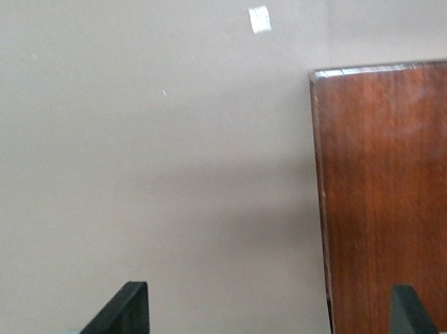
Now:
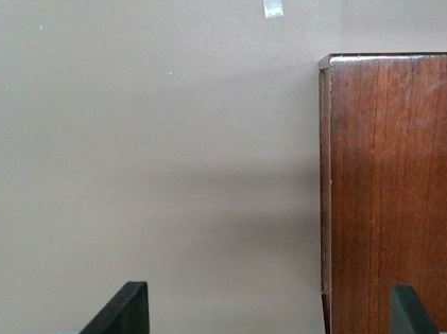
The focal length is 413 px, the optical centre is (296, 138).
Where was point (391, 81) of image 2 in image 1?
[375, 92]
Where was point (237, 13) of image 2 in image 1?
[225, 29]
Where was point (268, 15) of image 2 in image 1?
[256, 29]
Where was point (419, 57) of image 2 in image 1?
[402, 68]
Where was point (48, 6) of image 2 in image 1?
[40, 35]
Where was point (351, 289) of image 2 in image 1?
[351, 296]
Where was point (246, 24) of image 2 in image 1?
[235, 40]
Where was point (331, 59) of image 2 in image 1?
[316, 75]
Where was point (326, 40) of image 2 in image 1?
[314, 51]
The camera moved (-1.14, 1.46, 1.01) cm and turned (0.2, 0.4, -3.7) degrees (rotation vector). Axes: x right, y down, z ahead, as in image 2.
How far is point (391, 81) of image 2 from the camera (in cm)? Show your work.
In image 1: (375, 92)
Lens distortion: small
Without the rotation = (375, 92) rotated by (-0.2, -0.4, 3.7) degrees = (375, 99)
Shift in y = 99 - 81 = 18 px
Pixels from centre = 99 - 138 = -39 px
Depth = (focal length * move down - pixels from centre * move ahead) / shift = (413 * 1.46 - (-39) * 1.01) / 18 = (602.98 - (-39.39)) / 18 = 642.37 / 18 = 35.7 cm
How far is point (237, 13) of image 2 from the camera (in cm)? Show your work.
In image 1: (225, 29)
Lens distortion: small
Without the rotation = (225, 29) rotated by (-0.2, -0.4, 3.7) degrees = (229, 26)
Shift in y = 26 - 13 = 13 px
Pixels from centre = 26 - 138 = -112 px
Depth = (focal length * move down - pixels from centre * move ahead) / shift = (413 * 1.46 - (-112) * 1.01) / 13 = (602.98 - (-113.12)) / 13 = 716.1 / 13 = 55.1 cm
